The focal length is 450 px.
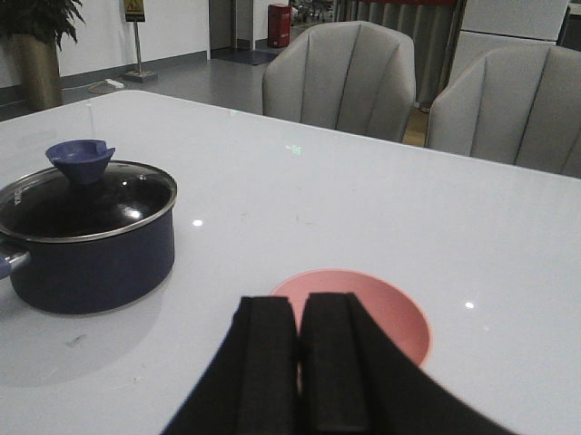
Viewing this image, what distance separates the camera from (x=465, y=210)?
662mm

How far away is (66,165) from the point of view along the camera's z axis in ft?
1.34

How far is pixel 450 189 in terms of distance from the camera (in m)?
0.72

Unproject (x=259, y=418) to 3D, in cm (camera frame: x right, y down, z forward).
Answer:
(-0.5, 3.4, 7.2)

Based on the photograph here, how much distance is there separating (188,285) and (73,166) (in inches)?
6.42

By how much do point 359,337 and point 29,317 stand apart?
425 mm

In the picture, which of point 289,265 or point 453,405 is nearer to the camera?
point 453,405

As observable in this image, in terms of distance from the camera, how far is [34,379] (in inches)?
14.22

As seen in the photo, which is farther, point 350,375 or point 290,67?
point 290,67

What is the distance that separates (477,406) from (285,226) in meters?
0.31

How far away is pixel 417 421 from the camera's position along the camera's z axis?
66mm

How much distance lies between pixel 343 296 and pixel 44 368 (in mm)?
354

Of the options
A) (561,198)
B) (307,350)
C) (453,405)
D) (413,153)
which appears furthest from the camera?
(413,153)

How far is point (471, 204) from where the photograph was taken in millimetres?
681

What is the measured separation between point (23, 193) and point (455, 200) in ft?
1.88

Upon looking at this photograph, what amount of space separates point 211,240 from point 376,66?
979 millimetres

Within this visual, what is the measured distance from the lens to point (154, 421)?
33.4 cm

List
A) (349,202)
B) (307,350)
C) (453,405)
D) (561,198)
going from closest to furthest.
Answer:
(453,405) → (307,350) → (349,202) → (561,198)

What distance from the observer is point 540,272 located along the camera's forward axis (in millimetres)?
534

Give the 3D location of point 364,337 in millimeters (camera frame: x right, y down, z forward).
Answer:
(16, 27, 92)

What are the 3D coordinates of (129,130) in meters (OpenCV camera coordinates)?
(-0.313, -0.152, 0.886)

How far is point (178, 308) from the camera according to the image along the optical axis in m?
0.44

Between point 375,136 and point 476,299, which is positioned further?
point 375,136
